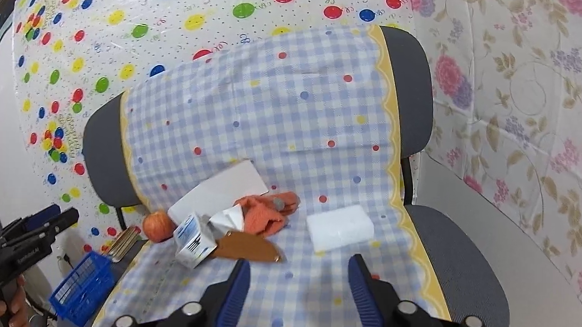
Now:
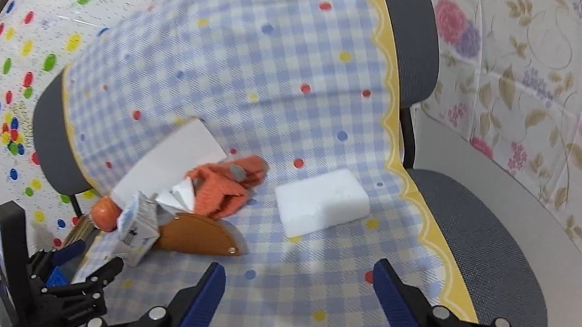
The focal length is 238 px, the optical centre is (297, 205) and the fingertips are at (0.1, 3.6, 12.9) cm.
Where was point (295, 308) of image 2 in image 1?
[321, 297]
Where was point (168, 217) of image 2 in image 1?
[220, 234]
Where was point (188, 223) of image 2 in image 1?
[239, 239]
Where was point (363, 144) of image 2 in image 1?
[372, 185]
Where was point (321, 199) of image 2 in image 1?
[339, 226]
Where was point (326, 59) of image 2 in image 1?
[347, 121]
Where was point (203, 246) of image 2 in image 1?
[253, 255]
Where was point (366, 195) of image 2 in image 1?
[372, 224]
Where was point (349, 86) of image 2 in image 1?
[363, 142]
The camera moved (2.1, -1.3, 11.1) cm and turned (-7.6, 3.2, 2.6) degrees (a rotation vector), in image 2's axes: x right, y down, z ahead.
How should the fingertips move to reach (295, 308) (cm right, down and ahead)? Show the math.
In image 1: (321, 297)
Lens distortion: small
Corrected for the turn = (321, 297) rotated by (7.6, -3.2, -2.6) degrees = (310, 261)
Disparity in y = 261 − 308 = -47 px
Pixels from centre = 261 − 205 = 56 px
Depth = (focal length × move down − pixels from centre × move ahead) / disparity = (238 × (-1.3) − 56 × 11.1) / (-47) = (-309.4 − 621.6) / (-47) = -931 / (-47) = 19.8 cm
Right of the camera ≈ -0.2 cm
Down from the camera ≈ 9.1 cm
From the fingertips = (right, down, depth) − fingertips = (-0.2, 9.1, 19.8) − (0.1, 3.6, 12.9) = (-0.3, 5.5, 6.9) cm
Between the fingers? no
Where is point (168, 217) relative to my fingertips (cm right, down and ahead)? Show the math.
In image 1: (220, 234)
Lens distortion: too large to triangulate
Depth ≈ 29.5 cm
Right of the camera ≈ -17.8 cm
Down from the camera ≈ 1.7 cm
From the fingertips = (right, down, depth) − fingertips = (-17.8, 1.7, 29.5) − (0.1, 3.6, 12.9) = (-17.9, -1.9, 16.6) cm
Between the fingers? no
